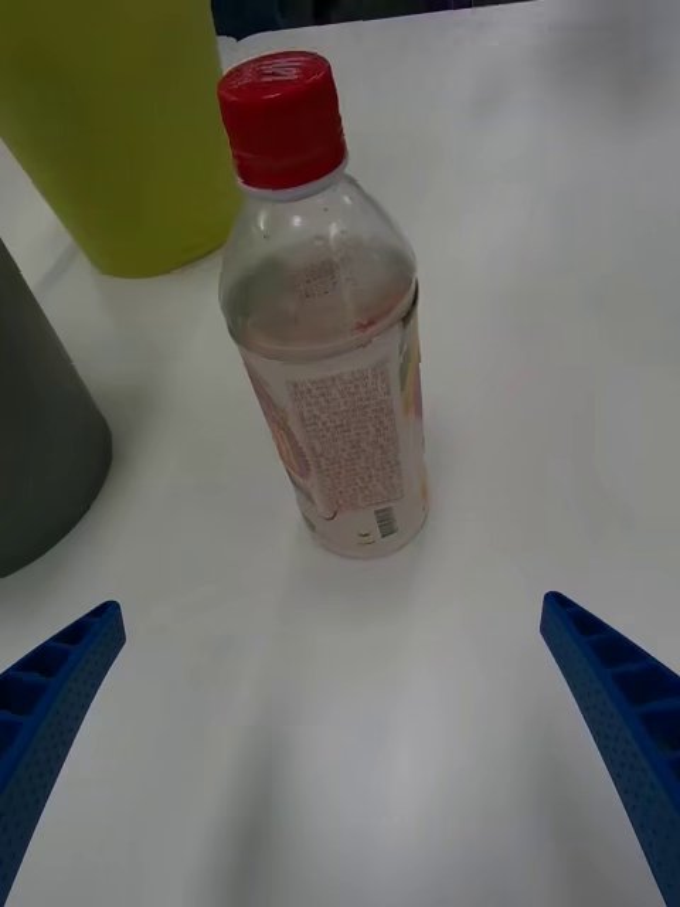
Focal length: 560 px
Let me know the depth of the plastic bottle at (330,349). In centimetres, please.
17.5
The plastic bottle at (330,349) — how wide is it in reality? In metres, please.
0.065
